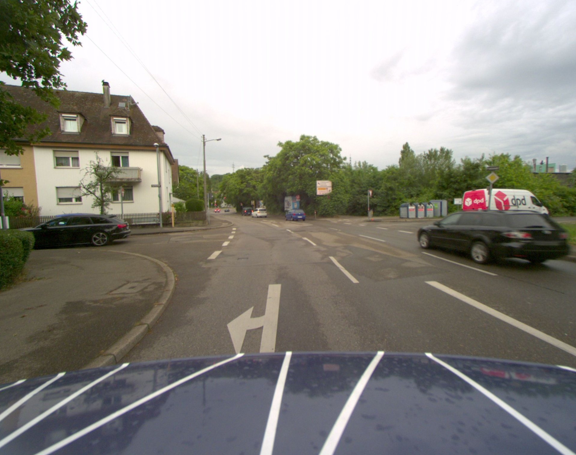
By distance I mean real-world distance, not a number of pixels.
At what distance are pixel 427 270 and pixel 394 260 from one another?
4.60ft

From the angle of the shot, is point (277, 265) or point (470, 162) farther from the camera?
point (470, 162)

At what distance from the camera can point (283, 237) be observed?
50.6 feet

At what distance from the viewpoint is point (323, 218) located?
1274 inches

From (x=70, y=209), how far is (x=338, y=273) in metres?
23.9

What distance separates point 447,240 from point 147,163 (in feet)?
76.2

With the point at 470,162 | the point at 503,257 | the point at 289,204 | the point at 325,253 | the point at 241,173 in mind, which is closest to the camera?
the point at 503,257

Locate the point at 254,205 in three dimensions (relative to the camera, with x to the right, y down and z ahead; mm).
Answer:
(-8965, -6013, 74668)

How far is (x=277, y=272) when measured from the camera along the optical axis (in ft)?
24.1

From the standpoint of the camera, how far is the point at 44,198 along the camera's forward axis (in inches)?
833

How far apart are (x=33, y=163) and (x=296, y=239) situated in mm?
21369

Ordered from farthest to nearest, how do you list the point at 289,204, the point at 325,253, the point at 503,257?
1. the point at 289,204
2. the point at 325,253
3. the point at 503,257

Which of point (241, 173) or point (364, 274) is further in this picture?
point (241, 173)

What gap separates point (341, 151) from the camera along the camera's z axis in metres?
37.0

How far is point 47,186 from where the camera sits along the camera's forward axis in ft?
69.3

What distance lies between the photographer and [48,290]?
571cm

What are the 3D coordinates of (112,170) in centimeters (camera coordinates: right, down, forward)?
(-1392, -452, 2158)

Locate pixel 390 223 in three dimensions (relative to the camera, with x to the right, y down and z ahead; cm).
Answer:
(945, -37, 2485)

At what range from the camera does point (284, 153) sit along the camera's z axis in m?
34.4

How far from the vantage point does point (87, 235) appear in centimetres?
1218

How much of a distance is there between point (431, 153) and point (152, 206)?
36793 mm

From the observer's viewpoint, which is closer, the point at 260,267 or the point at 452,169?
the point at 260,267

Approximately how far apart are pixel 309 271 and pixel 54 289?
571cm
